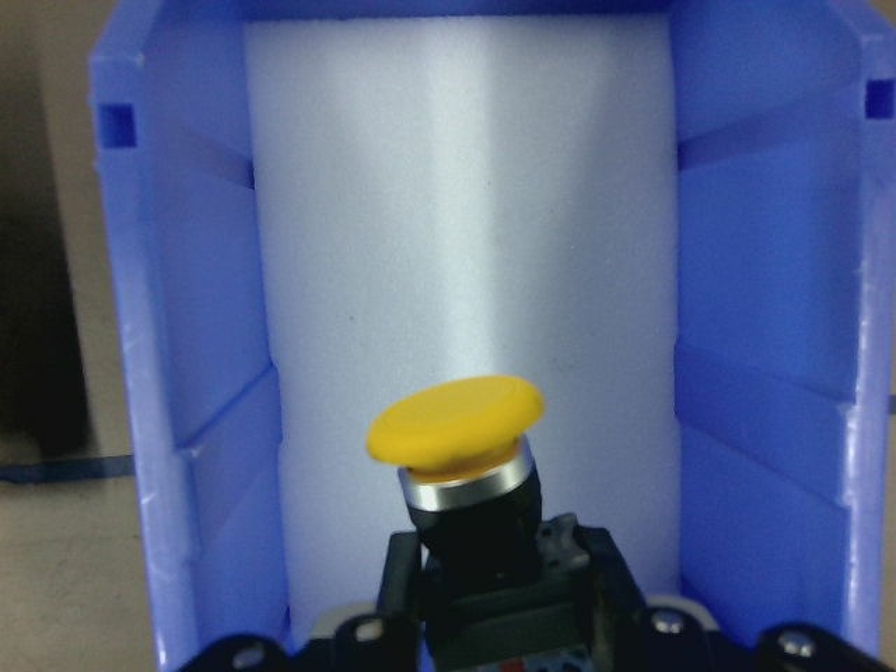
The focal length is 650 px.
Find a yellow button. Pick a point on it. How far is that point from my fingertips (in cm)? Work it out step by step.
Where the fingertips would meet: pixel (498, 570), depth ≈ 16.0 cm
Yellow button: pixel (452, 430), depth ≈ 13.8 cm
Forward = object depth - fingertip depth = 13.8 - 16.0 = -2.2 cm
Right of the fingertips ≈ -1.1 cm
Down from the fingertips ≈ -3.8 cm
Distance = sqrt(forward^2 + right^2 + down^2) = sqrt((-2.2)^2 + (-1.1)^2 + (-3.8)^2) = 4.5 cm
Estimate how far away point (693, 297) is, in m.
0.27
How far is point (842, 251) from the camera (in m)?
0.18
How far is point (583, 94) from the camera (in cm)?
26.6
